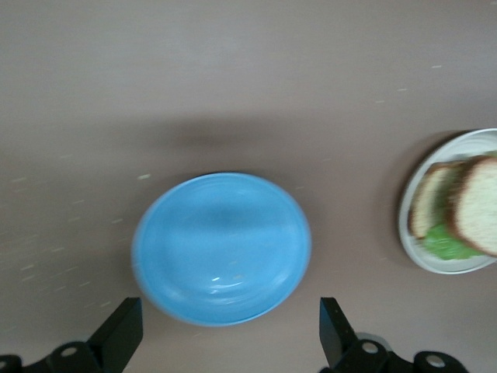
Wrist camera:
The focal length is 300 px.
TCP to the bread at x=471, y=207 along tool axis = 8 in
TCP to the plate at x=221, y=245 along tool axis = 8 in
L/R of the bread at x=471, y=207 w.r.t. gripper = right
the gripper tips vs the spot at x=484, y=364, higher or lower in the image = higher
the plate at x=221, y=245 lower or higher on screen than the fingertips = higher
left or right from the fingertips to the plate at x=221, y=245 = left
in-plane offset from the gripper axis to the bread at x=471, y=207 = 11 in to the right, 1 in up
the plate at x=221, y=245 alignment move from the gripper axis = 1 in to the left, 1 in down
